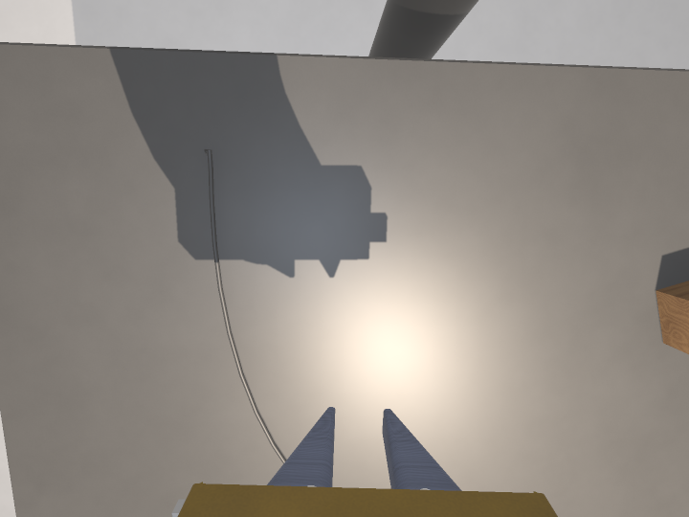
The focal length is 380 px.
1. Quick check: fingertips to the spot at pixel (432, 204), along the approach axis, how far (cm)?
In the pointing direction, the distance still to close between the jaws and the spot at pixel (432, 204) is 11.1 centimeters.
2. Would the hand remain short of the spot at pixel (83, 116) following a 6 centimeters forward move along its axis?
Yep
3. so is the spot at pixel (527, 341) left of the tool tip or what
Nope
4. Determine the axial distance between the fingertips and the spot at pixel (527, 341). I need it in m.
Measured along the approach axis, the fingertips are short of the spot at pixel (527, 341) by 0.110 meters.
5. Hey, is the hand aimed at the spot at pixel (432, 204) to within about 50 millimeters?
Nope
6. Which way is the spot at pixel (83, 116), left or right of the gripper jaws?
The spot at pixel (83, 116) is positioned to the gripper's left.
